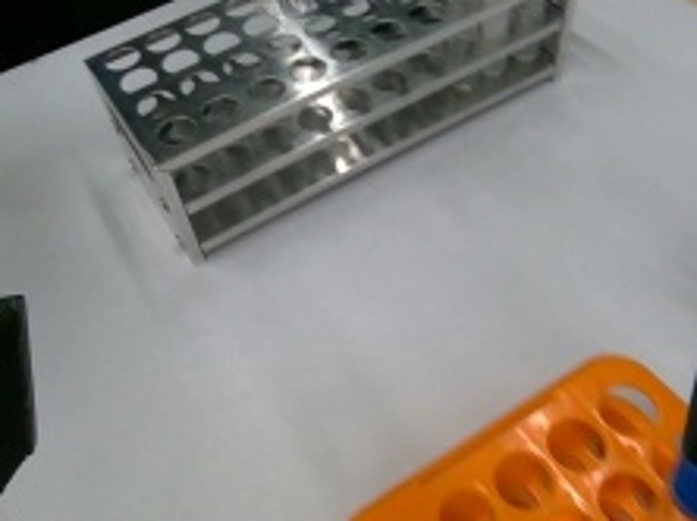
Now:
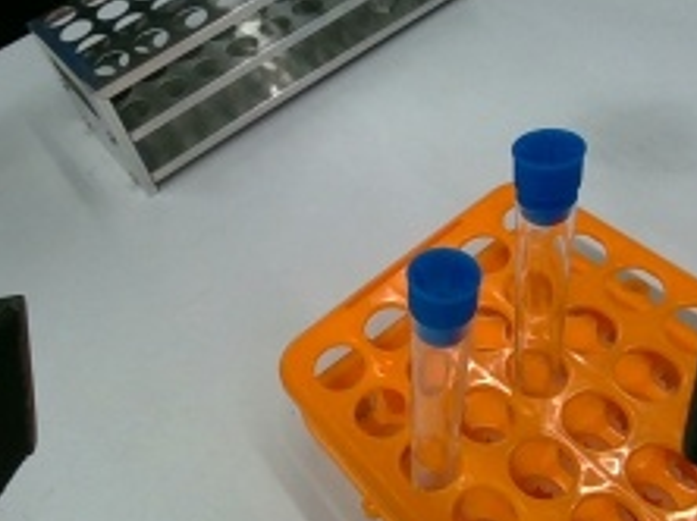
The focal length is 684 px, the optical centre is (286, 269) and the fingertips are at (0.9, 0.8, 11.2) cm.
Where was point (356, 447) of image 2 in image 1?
out of view
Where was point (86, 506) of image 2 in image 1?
out of view
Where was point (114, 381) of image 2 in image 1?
[143, 486]
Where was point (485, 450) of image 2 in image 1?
out of view
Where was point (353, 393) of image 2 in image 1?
out of view
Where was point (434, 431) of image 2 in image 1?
out of view
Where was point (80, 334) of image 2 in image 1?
[108, 419]
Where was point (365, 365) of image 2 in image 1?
out of view
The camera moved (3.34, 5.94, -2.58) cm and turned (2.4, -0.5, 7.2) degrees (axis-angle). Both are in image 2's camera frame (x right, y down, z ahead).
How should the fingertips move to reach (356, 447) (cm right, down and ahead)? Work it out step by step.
Match in image 1: out of view, so can't triangulate
Depth by eye ≈ 21.1 cm
Right of the camera = (x − centre x) × depth / focal length = (356 − 286) × 21.1 / 684 = 2.2 cm
Down from the camera = (y − centre y) × depth / focal length = (447 − 269) × 21.1 / 684 = 5.5 cm
From the fingertips = (right, down, depth) − fingertips = (2.2, 5.5, 21.1) − (0.9, 0.8, 11.2) = (1.3, 4.7, 9.9) cm
Between the fingers? no
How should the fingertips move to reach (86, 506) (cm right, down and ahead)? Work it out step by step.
Match in image 1: out of view, so can't triangulate
Depth by eye ≈ 27.4 cm
Right of the camera = (x − centre x) × depth / focal length = (86 − 286) × 27.4 / 684 = -8.0 cm
Down from the camera = (y − centre y) × depth / focal length = (506 − 269) × 27.4 / 684 = 9.5 cm
From the fingertips = (right, down, depth) − fingertips = (-8.0, 9.5, 27.4) − (0.9, 0.8, 11.2) = (-8.9, 8.7, 16.2) cm
Between the fingers? no
